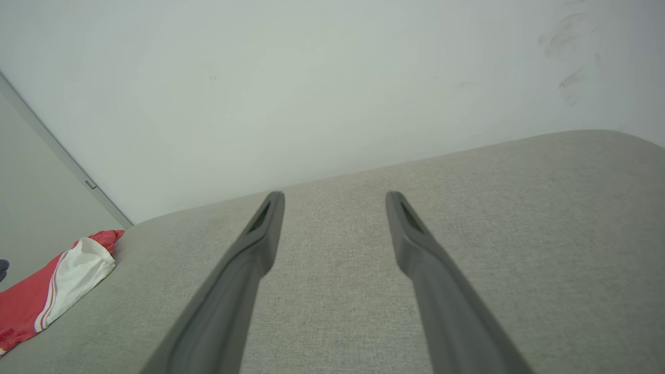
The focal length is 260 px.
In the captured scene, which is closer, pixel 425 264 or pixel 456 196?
pixel 425 264

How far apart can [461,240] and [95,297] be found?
57.1 centimetres

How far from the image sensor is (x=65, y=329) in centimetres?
36.5

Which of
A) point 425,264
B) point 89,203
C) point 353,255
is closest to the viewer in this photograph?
point 425,264

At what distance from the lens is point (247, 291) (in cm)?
7.2

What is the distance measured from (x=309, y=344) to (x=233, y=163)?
0.617 metres

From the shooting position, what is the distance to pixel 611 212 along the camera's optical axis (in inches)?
9.62

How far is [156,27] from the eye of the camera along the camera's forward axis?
58.0 cm

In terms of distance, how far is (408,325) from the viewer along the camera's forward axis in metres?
0.217

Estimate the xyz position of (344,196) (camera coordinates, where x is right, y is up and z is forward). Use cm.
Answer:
(2.2, -2.0, 42.1)

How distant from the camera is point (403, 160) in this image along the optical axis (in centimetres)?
65.7

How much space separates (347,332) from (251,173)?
606mm

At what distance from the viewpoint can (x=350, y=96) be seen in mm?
594

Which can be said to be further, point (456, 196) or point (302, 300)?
point (456, 196)

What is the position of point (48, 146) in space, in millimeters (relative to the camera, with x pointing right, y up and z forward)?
(-930, 124, 786)

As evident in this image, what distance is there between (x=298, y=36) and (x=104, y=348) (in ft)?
2.041

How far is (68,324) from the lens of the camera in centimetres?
37.4

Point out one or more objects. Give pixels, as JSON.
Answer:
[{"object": "shirt", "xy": [31, 306]}]
